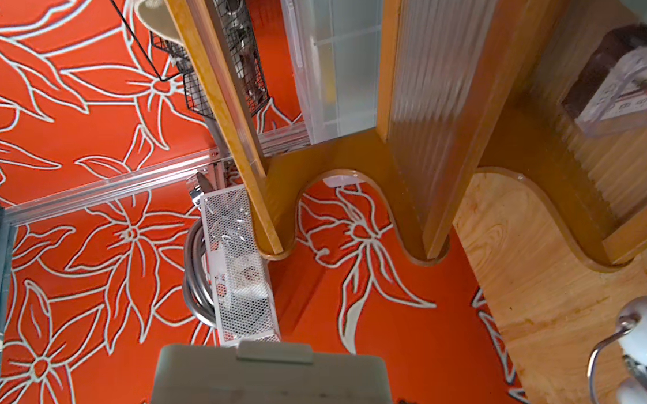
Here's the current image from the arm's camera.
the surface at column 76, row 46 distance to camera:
0.551 metres
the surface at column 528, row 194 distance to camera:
0.490 metres
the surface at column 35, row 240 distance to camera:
0.807 metres
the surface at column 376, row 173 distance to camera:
0.408 metres
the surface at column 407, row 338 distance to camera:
0.719 metres
